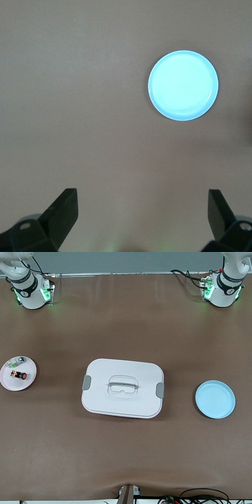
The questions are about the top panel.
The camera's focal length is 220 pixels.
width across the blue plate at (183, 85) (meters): 0.187
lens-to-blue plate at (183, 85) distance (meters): 0.601
